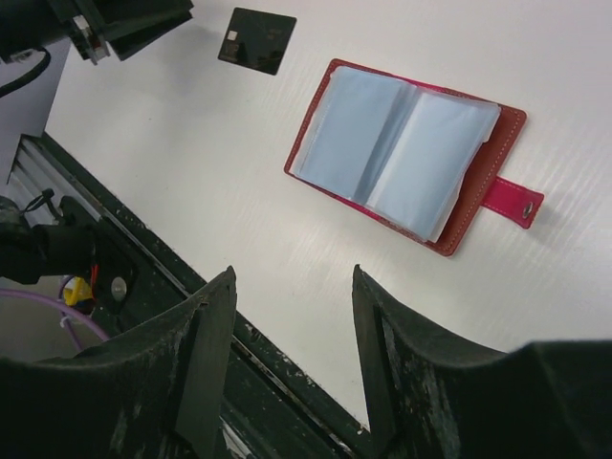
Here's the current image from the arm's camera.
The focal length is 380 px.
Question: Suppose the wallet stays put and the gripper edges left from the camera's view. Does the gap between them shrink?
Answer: no

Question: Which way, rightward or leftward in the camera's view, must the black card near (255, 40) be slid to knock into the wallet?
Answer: rightward

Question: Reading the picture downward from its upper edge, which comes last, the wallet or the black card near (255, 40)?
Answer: the wallet

